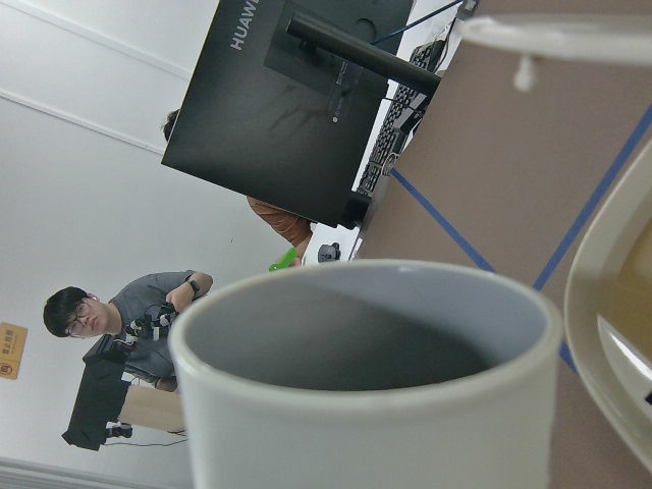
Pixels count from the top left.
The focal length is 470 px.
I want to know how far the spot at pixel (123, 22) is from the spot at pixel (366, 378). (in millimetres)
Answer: About 2637 mm
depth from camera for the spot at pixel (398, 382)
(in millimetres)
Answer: About 143 mm
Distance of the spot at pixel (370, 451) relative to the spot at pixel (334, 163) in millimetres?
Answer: About 775 mm
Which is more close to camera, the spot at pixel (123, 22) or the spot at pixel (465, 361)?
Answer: The spot at pixel (465, 361)
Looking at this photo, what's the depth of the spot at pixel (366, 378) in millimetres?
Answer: About 143 mm
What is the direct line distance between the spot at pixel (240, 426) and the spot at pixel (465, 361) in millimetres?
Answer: About 78 mm
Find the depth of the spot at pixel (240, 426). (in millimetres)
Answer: About 79 mm
